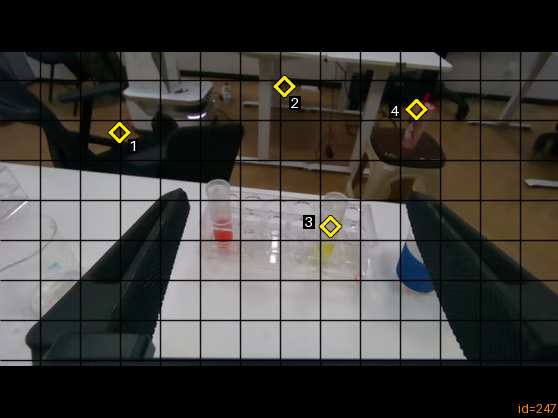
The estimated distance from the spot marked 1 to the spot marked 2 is 170.1 cm.
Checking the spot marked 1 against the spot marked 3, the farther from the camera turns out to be the spot marked 1.
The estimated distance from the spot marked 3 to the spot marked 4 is 95.6 cm.
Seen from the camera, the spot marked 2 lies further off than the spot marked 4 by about 188.6 cm.
